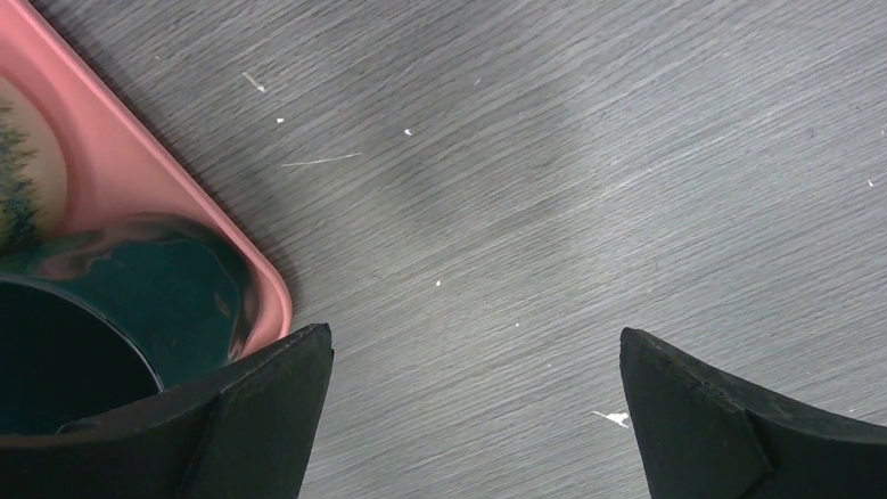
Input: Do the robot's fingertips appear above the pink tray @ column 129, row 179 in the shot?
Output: no
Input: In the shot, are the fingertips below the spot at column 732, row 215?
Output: yes
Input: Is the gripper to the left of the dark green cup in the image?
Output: no
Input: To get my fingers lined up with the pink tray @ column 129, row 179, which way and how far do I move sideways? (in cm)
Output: 15.9 centimeters to the left
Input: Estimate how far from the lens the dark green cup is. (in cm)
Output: 16.5 centimeters
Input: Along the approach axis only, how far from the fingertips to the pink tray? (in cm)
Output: 9.5 centimeters
